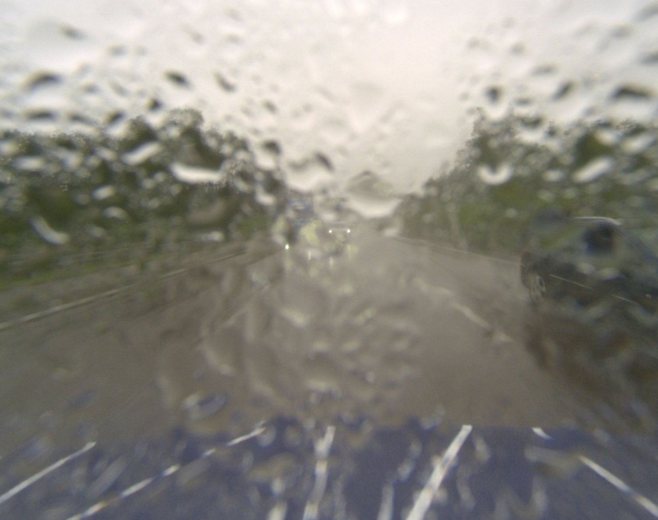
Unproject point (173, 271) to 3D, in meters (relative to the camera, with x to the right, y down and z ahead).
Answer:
(-5.78, 0.38, 15.08)

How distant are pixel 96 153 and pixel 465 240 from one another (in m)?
66.4

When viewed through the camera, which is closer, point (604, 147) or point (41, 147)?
point (604, 147)

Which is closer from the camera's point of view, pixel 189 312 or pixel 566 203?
pixel 189 312

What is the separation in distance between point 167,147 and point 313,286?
59273 millimetres

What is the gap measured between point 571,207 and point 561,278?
35.9 ft

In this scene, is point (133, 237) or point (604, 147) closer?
point (133, 237)

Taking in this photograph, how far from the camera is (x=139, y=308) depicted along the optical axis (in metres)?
8.56

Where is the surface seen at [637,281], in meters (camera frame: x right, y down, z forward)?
(4.00, 0.26, 5.20)

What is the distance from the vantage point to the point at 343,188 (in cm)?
297

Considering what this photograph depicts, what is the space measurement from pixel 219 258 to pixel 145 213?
40.9 meters

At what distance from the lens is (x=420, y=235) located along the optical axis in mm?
32397

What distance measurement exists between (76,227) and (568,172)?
51288 millimetres

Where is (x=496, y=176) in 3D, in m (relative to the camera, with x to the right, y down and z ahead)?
(31.47, -15.83, 73.94)

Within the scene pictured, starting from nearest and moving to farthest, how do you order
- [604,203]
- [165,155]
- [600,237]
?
[600,237], [604,203], [165,155]

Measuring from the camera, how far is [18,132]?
6969 centimetres

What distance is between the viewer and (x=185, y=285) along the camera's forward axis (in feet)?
37.6

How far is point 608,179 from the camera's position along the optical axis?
4107 centimetres

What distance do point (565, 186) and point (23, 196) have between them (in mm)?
74495

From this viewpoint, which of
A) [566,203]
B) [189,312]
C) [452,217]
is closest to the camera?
[189,312]

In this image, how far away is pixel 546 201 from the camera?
17.2m

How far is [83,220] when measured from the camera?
92.9 ft

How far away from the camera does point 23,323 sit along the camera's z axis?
7625 mm
